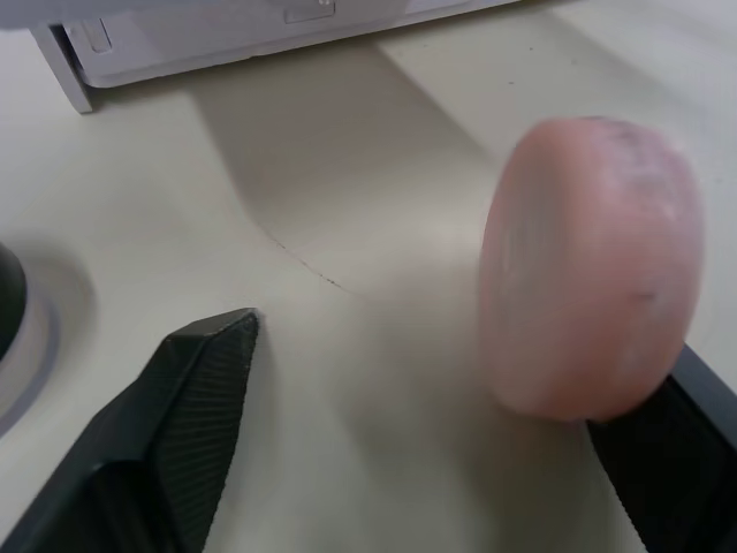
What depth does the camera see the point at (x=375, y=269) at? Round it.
11 centimeters
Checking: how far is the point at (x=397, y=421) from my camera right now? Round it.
9 centimeters
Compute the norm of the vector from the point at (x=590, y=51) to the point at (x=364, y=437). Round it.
19 centimeters
